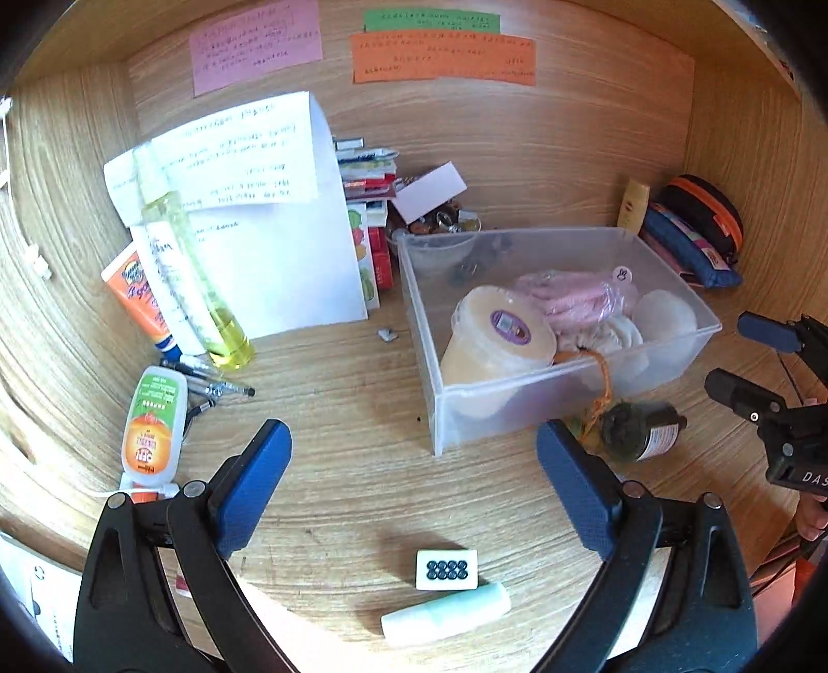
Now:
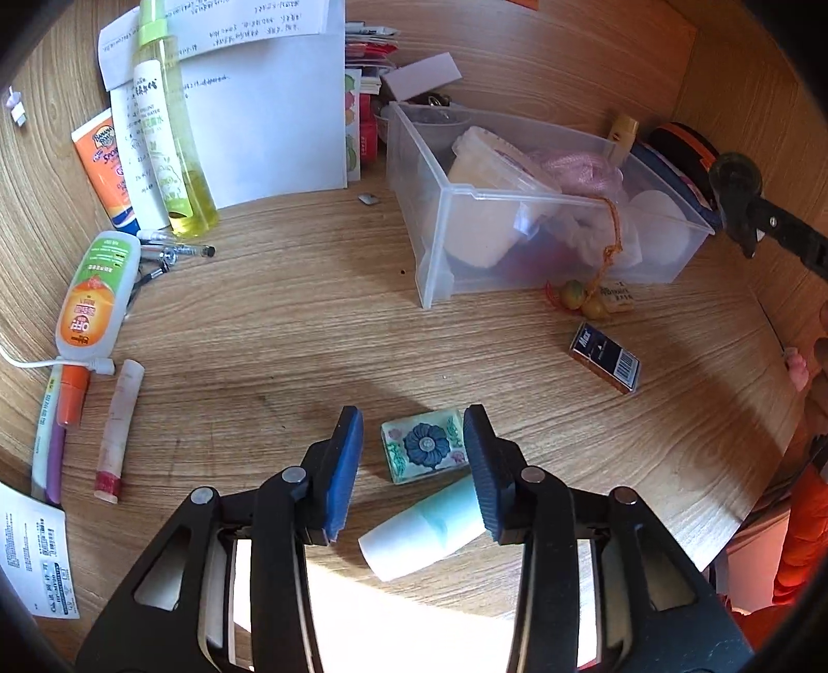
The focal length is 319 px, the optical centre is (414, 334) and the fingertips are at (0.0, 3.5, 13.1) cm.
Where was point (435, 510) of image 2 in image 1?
[436, 608]
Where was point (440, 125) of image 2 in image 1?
[449, 247]
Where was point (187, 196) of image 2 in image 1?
[221, 339]
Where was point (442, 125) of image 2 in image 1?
[451, 247]
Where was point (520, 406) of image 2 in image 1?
[511, 537]
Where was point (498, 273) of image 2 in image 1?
[501, 418]
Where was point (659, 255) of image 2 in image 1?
[667, 354]
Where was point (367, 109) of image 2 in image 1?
[378, 240]
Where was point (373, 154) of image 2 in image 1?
[389, 279]
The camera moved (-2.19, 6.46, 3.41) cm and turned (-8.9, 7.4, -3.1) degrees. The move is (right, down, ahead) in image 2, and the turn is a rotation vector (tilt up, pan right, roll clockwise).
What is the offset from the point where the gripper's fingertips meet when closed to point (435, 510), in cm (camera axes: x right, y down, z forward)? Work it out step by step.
Same point in image 1: (436, 608)
Lens distortion: noticeable, but triangulation still works here
With the camera's turn undone = (436, 608) rotated by (8.9, -7.4, 3.1) degrees = (382, 532)
Shift in x = 382 - 435 = -53 px
Pixels from centre = 382 - 414 = -32 px
Depth = (focal length × move right - pixels from centre × move ahead) / shift = (319 × (-2.19) - (-32) × 3.41) / (-53) = (-698.61 - (-109.12)) / (-53) = -589.49 / (-53) = 11.1 cm
Right of the camera ≈ 0.8 cm
Down from the camera ≈ 6.9 cm
Offset = (right, down, depth) - fingertips = (0.8, 6.9, 11.1) - (0.0, 3.5, 13.1) = (0.8, 3.4, -2.0) cm
Between the fingers? no
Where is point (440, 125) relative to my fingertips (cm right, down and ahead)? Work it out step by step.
Same point in image 1: (449, 247)
Lens distortion: too large to triangulate
Estimated depth ≈ 23.0 cm
Right of the camera ≈ 2.2 cm
Down from the camera ≈ -17.9 cm
Offset = (right, down, depth) - fingertips = (2.2, -17.9, 23.0) - (0.0, 3.5, 13.1) = (2.2, -21.4, 9.9) cm
Between the fingers? no
